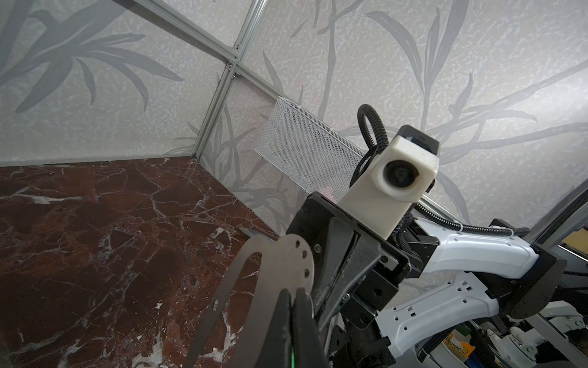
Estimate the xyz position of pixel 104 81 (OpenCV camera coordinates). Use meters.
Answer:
(-0.448, -0.226, 0.490)

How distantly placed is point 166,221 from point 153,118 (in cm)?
33.4

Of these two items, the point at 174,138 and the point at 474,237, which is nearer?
the point at 474,237

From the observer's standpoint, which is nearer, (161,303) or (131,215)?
(161,303)

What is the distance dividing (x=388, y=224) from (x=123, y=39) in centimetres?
65.4

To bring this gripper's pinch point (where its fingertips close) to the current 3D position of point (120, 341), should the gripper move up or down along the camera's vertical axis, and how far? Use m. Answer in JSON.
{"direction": "down", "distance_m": 0.166}

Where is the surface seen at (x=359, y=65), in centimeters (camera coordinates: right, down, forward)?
(20.5, -33.8, 63.4)

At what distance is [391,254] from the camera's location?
17.7 centimetres

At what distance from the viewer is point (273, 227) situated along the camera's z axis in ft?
2.663

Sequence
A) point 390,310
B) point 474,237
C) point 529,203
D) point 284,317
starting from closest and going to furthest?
point 284,317 → point 474,237 → point 390,310 → point 529,203

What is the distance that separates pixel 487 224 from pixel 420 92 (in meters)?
0.395

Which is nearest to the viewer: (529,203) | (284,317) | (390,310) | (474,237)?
(284,317)

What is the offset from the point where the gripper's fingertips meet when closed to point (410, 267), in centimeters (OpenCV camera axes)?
(9.7, 1.4, 7.5)

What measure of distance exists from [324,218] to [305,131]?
530mm

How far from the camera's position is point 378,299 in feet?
0.578

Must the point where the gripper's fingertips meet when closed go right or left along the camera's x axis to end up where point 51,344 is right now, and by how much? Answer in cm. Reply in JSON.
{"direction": "left", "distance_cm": 30.9}

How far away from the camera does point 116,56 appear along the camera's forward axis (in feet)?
1.576

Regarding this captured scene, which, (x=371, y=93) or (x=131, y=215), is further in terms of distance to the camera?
(x=371, y=93)

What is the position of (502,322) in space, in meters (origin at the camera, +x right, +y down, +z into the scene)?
(0.337, 0.210, 0.332)

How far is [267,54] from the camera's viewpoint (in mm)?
725

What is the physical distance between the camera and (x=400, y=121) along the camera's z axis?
618 millimetres

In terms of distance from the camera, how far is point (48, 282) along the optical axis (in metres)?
0.308

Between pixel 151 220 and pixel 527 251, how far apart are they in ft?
2.306

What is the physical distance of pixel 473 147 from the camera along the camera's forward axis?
56.6 centimetres

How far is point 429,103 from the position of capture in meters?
0.587

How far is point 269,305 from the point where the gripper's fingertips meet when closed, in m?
0.011

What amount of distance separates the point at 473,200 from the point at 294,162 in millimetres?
529
